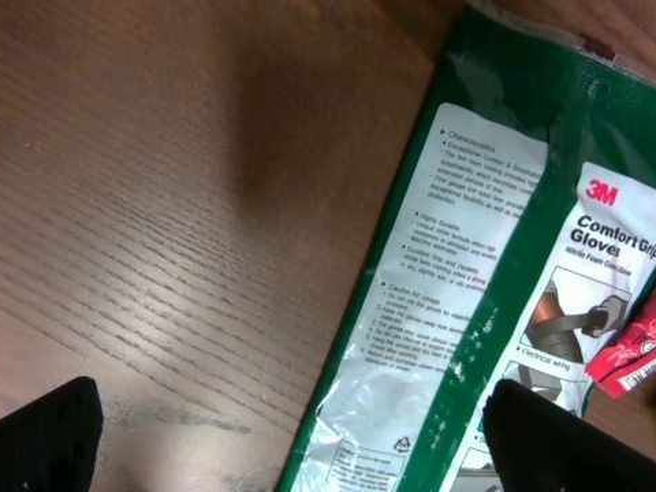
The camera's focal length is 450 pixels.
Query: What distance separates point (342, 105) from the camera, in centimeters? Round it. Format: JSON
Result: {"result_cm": 19}
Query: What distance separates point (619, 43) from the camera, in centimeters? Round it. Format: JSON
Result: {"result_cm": 20}
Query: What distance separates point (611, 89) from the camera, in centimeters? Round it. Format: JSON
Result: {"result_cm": 20}
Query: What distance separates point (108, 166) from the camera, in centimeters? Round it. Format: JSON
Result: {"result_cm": 18}
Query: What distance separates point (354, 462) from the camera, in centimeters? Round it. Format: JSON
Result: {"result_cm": 21}
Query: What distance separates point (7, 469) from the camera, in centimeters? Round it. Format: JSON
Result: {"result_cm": 6}
